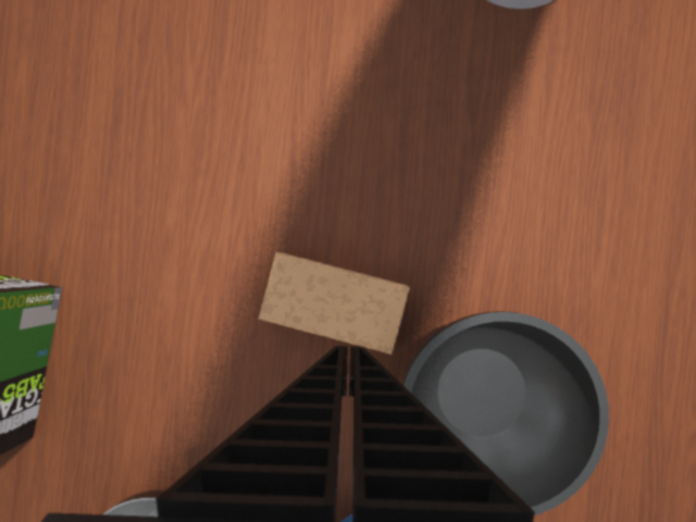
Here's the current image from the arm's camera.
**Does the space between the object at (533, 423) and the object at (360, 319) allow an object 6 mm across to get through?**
yes

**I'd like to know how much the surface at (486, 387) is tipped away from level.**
0 deg

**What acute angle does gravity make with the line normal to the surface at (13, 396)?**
90 deg

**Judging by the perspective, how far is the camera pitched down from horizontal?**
89 deg

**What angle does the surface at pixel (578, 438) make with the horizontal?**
74 deg

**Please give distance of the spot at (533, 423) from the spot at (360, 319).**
126 mm

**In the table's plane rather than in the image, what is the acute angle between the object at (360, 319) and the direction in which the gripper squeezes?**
13 deg

